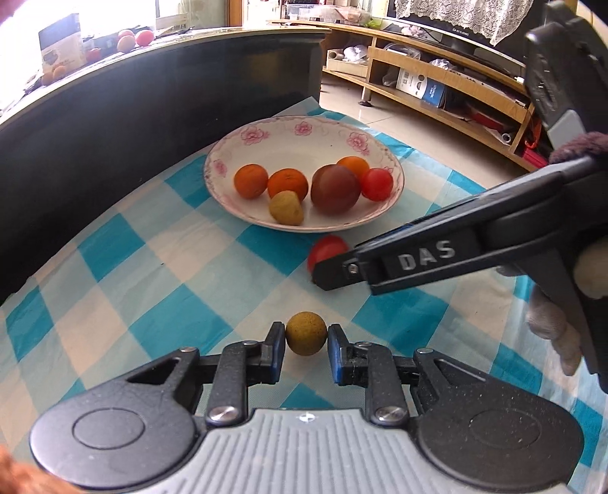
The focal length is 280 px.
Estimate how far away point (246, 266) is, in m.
0.209
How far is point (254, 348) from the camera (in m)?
0.107
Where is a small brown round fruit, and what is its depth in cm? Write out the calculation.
Position in the image: (306, 338)
Edges: (301, 312), (312, 355)
Apparent size = √((312 − 301)² + (355 − 312)²) = 44 px
True size ≈ 2.4 cm
Depth = focal length × true size ÷ apparent size = 280 × 2.4 ÷ 44 = 15.3 cm
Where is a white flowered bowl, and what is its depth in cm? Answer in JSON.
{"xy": [289, 129], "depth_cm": 29.2}
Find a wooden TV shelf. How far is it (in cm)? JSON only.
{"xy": [456, 87], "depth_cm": 78.0}
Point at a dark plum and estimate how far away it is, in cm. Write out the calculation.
Position in the image: (335, 189)
Edges: (332, 164), (338, 215)
Apparent size = √((338 − 332)² + (215 − 164)²) = 51 px
True size ≈ 4.1 cm
Depth = focal length × true size ÷ apparent size = 280 × 4.1 ÷ 51 = 22.5 cm
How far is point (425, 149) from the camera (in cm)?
93.3
